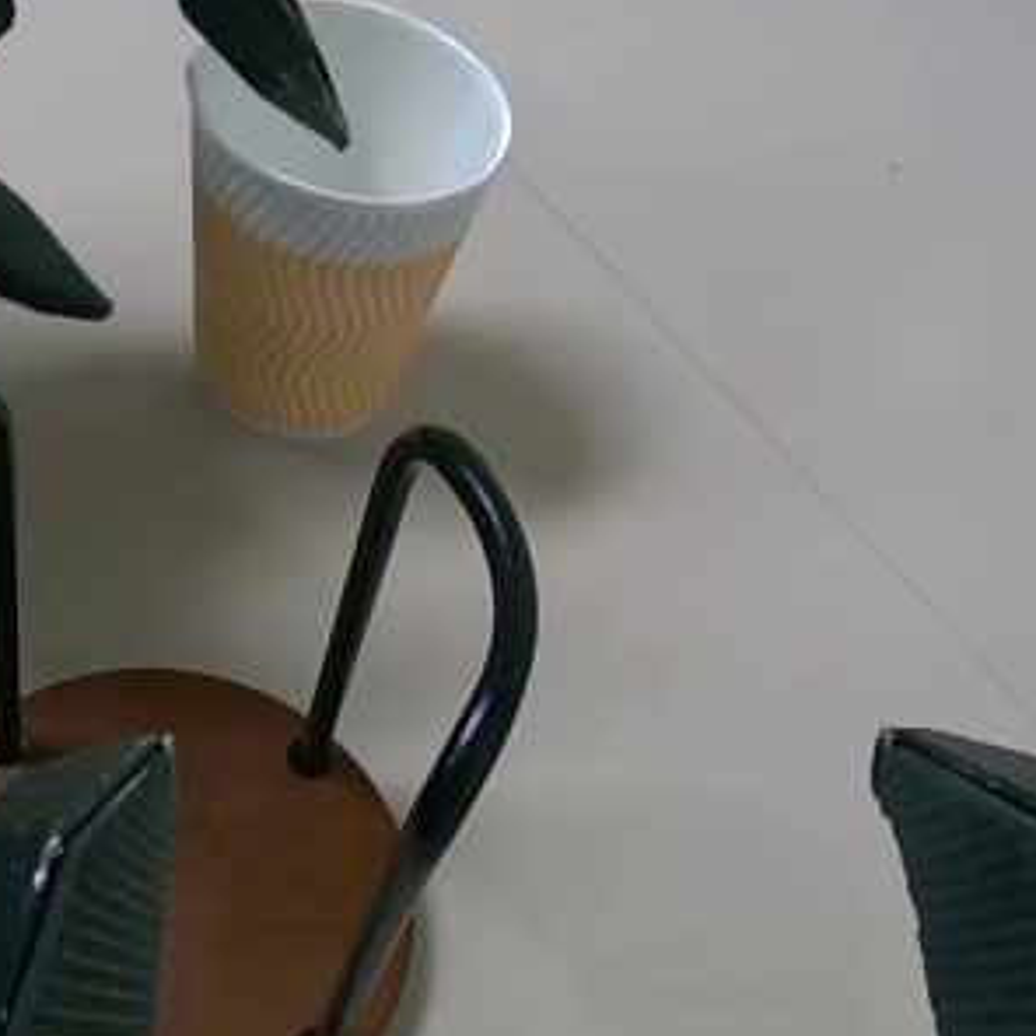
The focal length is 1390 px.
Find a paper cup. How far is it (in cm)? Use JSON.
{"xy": [323, 250], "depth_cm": 30.1}
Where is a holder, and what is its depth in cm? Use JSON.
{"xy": [302, 880], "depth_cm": 29.0}
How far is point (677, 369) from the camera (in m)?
0.41
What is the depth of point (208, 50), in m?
0.29
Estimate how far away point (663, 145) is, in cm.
46.1
